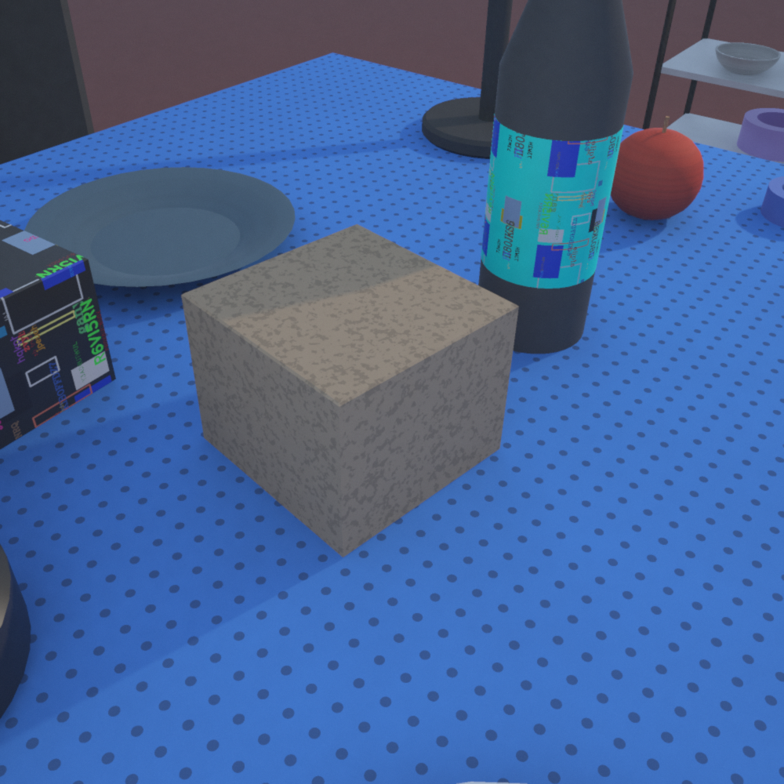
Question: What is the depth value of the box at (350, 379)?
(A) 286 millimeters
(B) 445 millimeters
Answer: (A)

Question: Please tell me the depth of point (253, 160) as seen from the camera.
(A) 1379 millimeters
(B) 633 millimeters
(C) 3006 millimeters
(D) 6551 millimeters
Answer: (B)

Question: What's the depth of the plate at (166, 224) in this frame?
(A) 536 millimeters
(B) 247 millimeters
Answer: (A)

